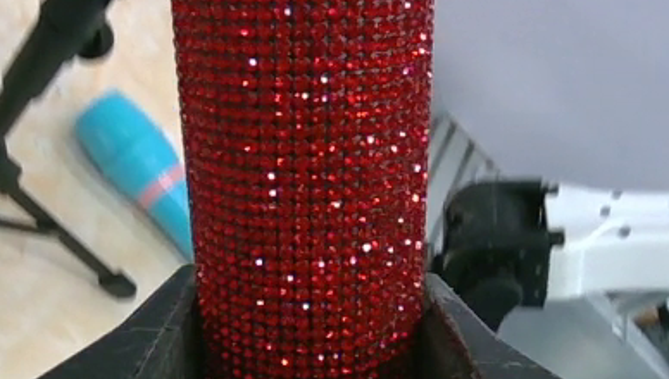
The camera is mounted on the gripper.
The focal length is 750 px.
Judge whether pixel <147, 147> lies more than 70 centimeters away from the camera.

No.

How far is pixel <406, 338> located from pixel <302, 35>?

5.1 centimeters.

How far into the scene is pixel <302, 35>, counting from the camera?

9.7 centimeters.

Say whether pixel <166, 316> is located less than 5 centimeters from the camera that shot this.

No.

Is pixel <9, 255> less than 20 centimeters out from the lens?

No.

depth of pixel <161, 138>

46.3 centimeters.

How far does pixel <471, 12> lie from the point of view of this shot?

77.3 centimeters.

